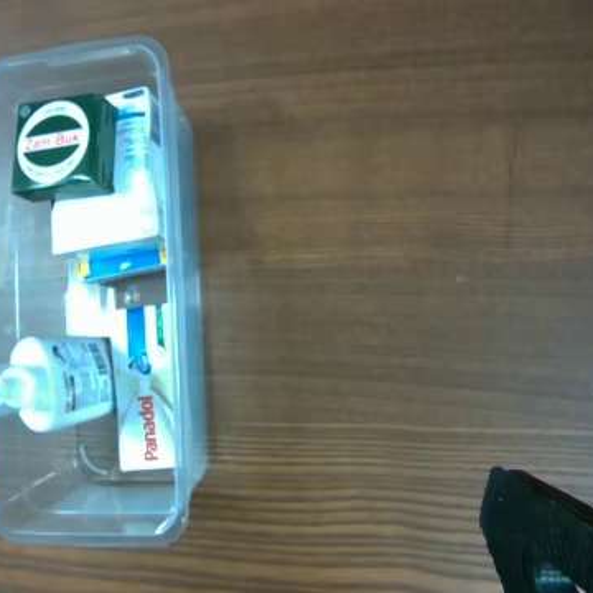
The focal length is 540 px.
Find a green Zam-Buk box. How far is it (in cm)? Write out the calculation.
Position in the image: (68, 126)
Edge pixels: (61, 197), (67, 98)
Apparent size = √((67 − 61)² + (197 − 98)²) = 99 px
Physical size ≈ 6.4 cm
Depth = focal length × physical size ÷ apparent size = 540 × 6.4 ÷ 99 = 34.9 cm
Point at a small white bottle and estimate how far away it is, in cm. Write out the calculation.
Position in the image: (53, 386)
Edge pixels: (37, 338), (37, 430)
Apparent size = 430 − 338 = 92 px
Physical size ≈ 5.8 cm
Depth = focal length × physical size ÷ apparent size = 540 × 5.8 ÷ 92 = 34.0 cm
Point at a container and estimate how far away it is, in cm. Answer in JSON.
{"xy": [65, 499], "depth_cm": 38.6}
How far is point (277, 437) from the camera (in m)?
0.406
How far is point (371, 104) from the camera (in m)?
0.411
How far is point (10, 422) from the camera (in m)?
0.379
